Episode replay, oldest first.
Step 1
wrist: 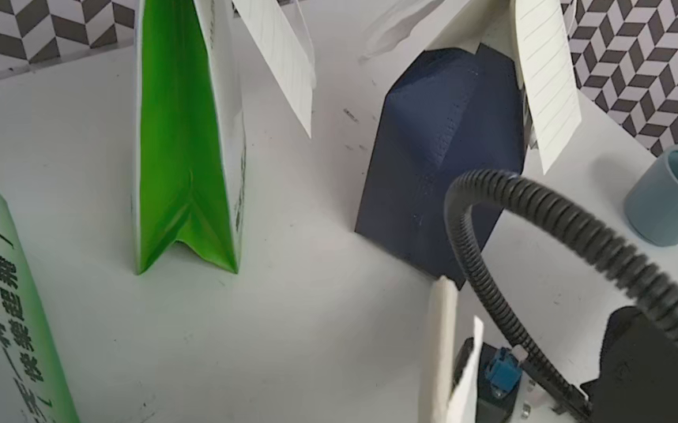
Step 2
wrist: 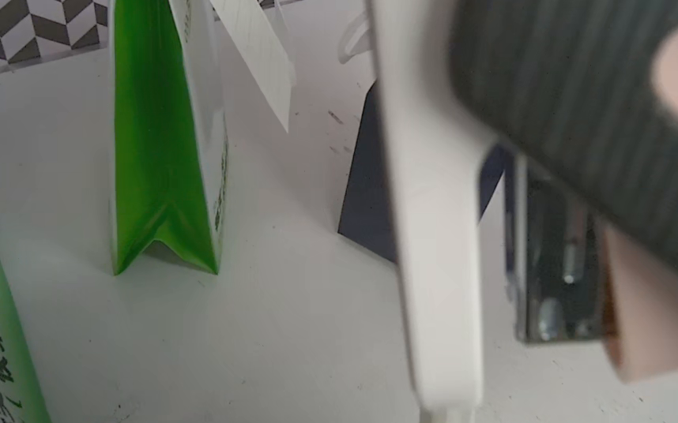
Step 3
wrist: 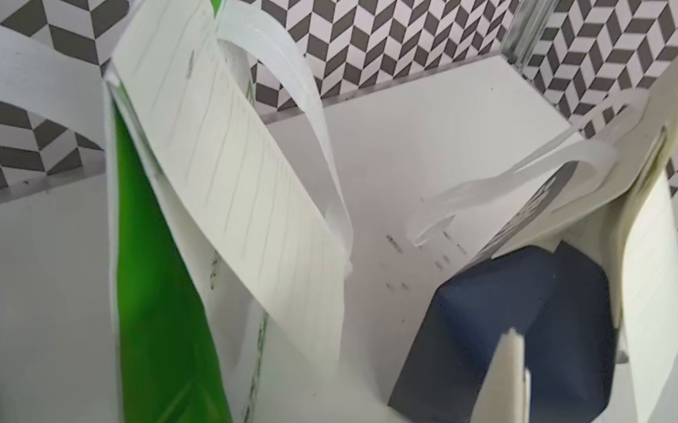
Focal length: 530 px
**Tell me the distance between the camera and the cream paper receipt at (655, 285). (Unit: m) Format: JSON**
{"answer_m": 0.201}

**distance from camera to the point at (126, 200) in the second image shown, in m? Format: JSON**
{"answer_m": 0.340}

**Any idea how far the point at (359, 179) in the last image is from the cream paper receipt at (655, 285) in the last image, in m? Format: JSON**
{"answer_m": 0.319}

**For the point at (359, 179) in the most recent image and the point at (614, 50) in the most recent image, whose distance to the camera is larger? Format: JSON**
{"answer": "point at (614, 50) in the most recent image"}

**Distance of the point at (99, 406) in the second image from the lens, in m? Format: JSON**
{"answer_m": 0.333}

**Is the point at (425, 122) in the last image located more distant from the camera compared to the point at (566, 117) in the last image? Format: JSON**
{"answer": false}

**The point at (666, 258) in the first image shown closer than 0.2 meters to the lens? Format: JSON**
{"answer": false}

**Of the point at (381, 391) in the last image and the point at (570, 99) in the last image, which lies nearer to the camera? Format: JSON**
{"answer": "point at (381, 391) in the last image"}

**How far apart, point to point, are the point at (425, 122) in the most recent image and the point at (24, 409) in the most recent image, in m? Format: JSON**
{"answer_m": 0.415}

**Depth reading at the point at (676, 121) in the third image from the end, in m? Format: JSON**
{"answer_m": 0.622}

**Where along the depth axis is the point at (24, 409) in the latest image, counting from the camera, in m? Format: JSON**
{"answer_m": 0.332}

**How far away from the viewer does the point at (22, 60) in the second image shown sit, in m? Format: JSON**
{"answer_m": 0.491}

